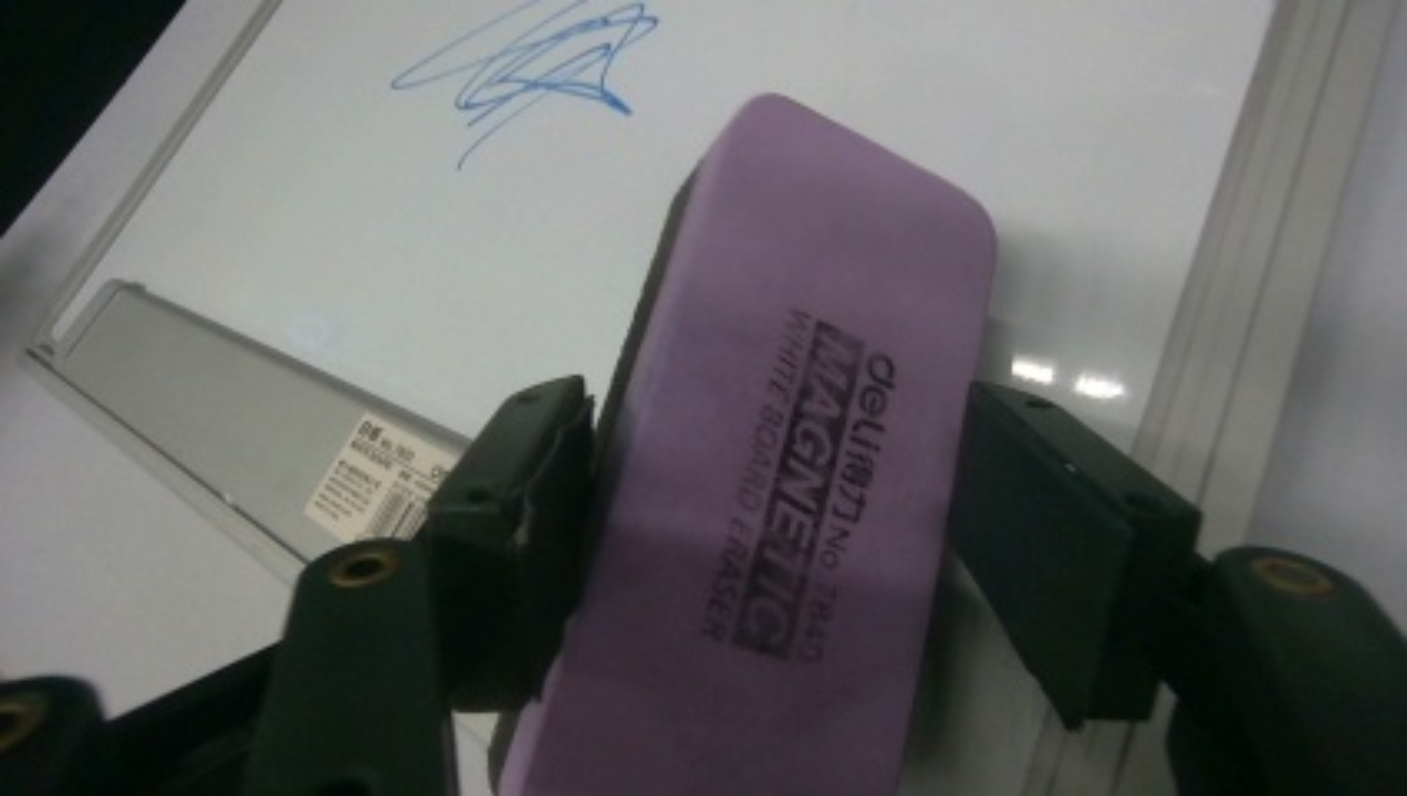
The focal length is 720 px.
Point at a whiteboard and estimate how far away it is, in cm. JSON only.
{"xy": [396, 213], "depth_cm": 24.3}
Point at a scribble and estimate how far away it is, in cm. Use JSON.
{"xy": [555, 58], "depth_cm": 23.7}
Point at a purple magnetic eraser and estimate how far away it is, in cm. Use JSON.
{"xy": [735, 678], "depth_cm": 8.4}
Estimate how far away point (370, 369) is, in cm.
21.6
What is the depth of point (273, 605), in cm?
19.6
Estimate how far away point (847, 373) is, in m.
0.095
